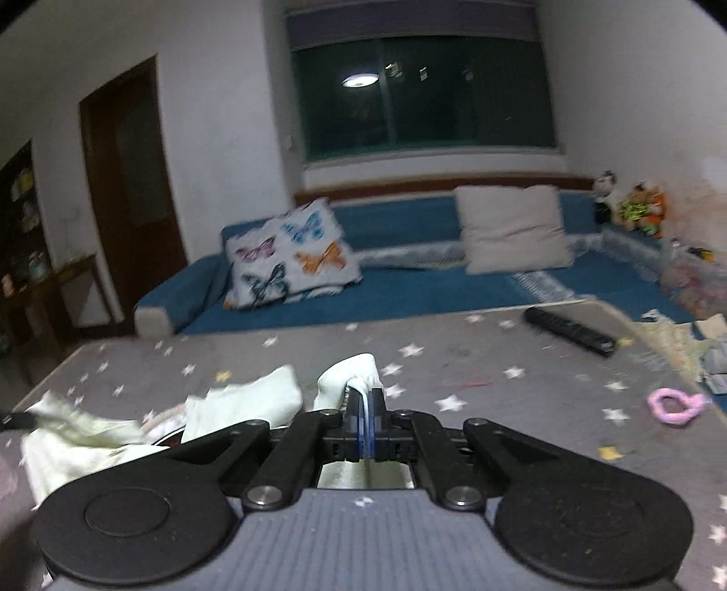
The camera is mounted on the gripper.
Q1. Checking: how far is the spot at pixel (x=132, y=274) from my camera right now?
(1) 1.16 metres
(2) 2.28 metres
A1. (2) 2.28 metres

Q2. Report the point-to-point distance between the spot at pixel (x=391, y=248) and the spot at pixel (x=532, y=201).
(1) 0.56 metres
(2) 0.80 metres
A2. (2) 0.80 metres

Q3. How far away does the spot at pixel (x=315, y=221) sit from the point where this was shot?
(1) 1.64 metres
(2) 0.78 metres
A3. (1) 1.64 metres

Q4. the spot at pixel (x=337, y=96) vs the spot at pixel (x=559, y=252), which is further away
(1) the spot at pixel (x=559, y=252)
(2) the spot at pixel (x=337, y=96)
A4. (2) the spot at pixel (x=337, y=96)

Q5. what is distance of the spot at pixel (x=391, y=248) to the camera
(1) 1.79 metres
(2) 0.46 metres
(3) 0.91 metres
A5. (1) 1.79 metres

